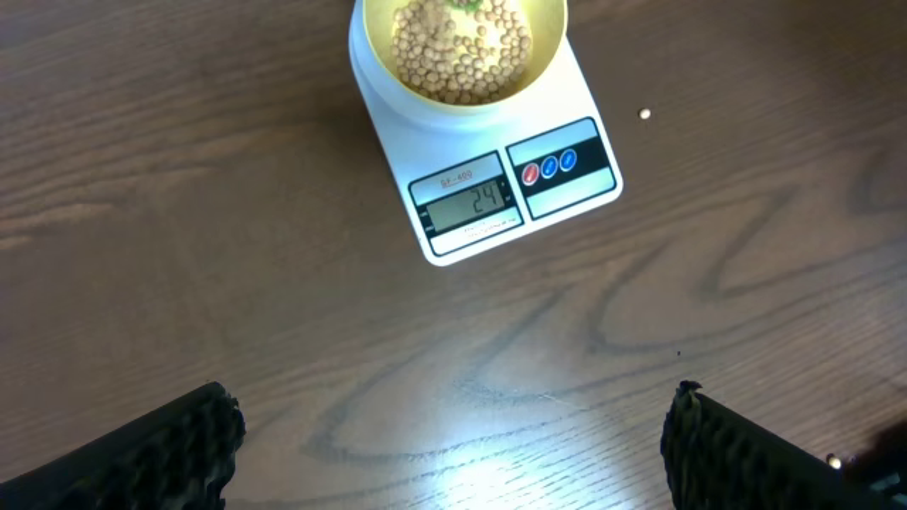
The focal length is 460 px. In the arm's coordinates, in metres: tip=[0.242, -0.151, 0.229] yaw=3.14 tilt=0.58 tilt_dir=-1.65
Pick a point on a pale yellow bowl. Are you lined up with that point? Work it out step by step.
Pale yellow bowl: pixel (546, 29)
Where the gripper would land: (439, 342)
Gap right in the image ≈ 0.064 m
Gap up in the image ≈ 0.198 m
Image right, in the arm's axes = (cos(yaw), sin(yaw)) = (cos(3.14), sin(3.14)) = (-1.000, 0.002)
Image up, in the arm's axes = (-sin(yaw), cos(yaw)) = (-0.002, -1.000)
Move = gap right * image right + gap up * image up = 0.064 * (-1.000, 0.002) + 0.198 * (-0.002, -1.000) = (-0.064, -0.198) m
Target = tip + move = (0.242, -0.151) + (-0.064, -0.198) = (0.178, -0.349) m
Distance to move = sqrt((-0.064)^2 + (-0.198)^2) = 0.208 m
Lined up (within 0.02 m)? 0.208 >= 0.02, so no
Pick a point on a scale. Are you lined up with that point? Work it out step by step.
Scale: pixel (505, 170)
Where the gripper would land: (439, 342)
Gap right in the image ≈ 0.044 m
Gap up in the image ≈ 0.119 m
Image right, in the arm's axes = (cos(yaw), sin(yaw)) = (cos(3.14), sin(3.14)) = (-1.000, 0.002)
Image up, in the arm's axes = (-sin(yaw), cos(yaw)) = (-0.002, -1.000)
Move = gap right * image right + gap up * image up = 0.044 * (-1.000, 0.002) + 0.119 * (-0.002, -1.000) = (-0.044, -0.119) m
Target = tip + move = (0.242, -0.151) + (-0.044, -0.119) = (0.198, -0.270) m
Distance to move = sqrt((-0.044)^2 + (-0.119)^2) = 0.127 m
Lined up (within 0.02 m)? 0.127 >= 0.02, so no
